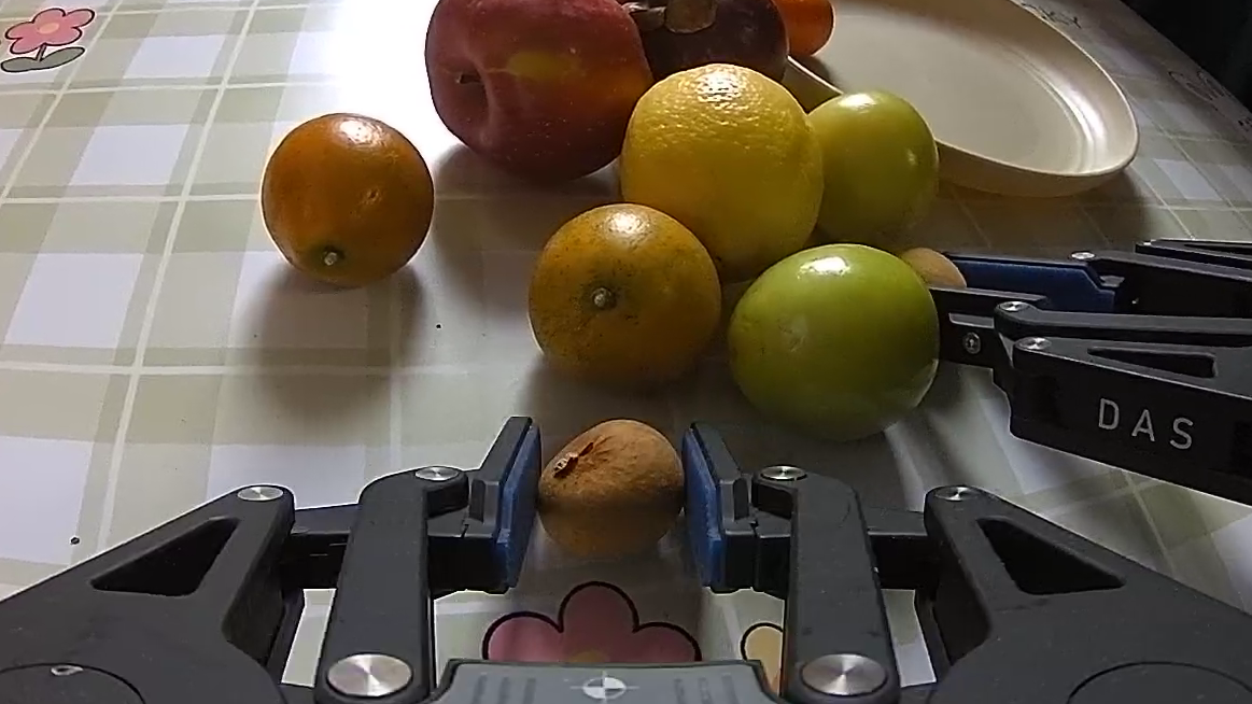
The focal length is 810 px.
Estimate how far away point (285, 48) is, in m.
0.282
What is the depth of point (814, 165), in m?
0.202
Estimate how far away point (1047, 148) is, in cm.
31.0
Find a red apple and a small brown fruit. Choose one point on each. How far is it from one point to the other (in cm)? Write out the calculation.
Red apple: pixel (532, 66), depth ≈ 20.8 cm
Small brown fruit: pixel (609, 496), depth ≈ 13.4 cm
Offset across the image ≈ 9.3 cm
Depth offset = 20.8 − 13.4 = 7.4 cm
Straight-line distance = √(offset across the image² + depth offset²) = √(9.3² + 7.4²) = 11.9 cm
